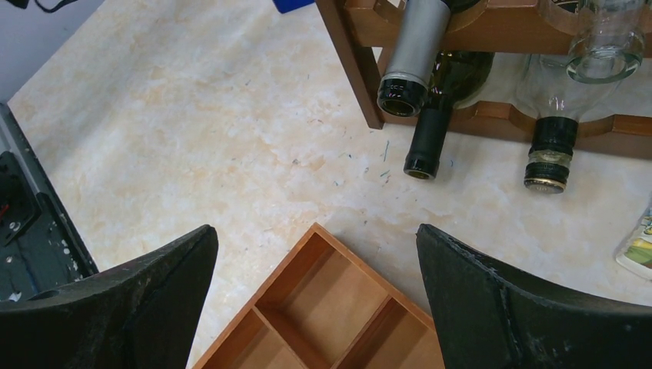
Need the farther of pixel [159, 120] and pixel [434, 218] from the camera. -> Pixel [159, 120].
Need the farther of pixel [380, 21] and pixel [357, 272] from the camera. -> Pixel [357, 272].
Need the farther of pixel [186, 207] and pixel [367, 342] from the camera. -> Pixel [186, 207].
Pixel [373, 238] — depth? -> Around 32 cm.
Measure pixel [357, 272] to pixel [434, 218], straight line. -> Just about 9 cm.
